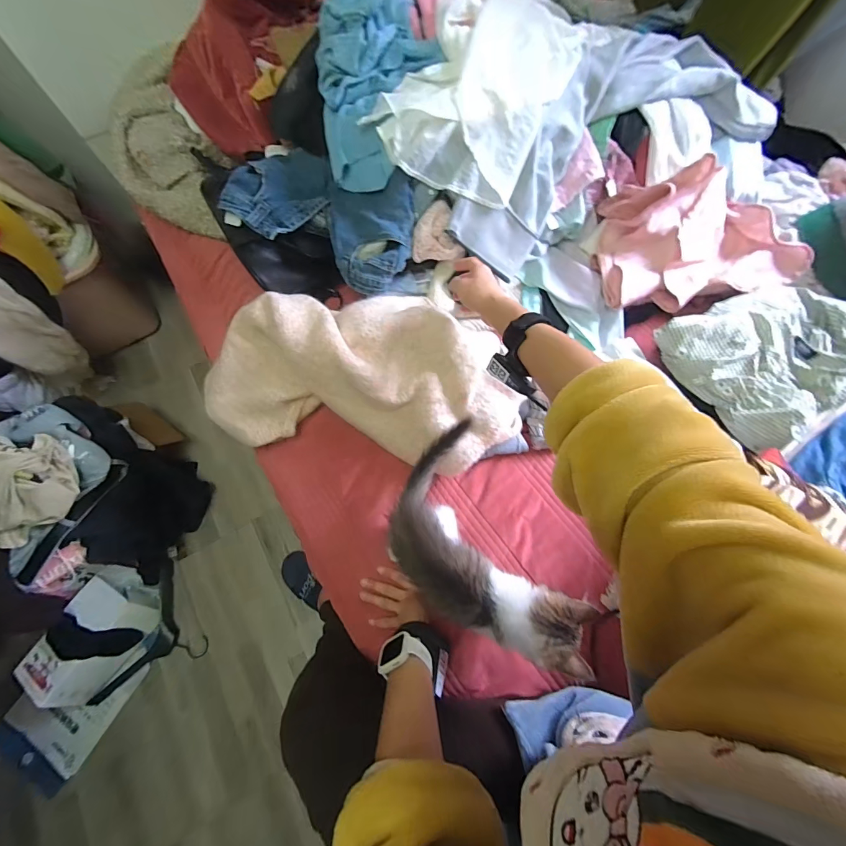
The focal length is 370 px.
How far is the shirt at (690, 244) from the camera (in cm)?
68.4
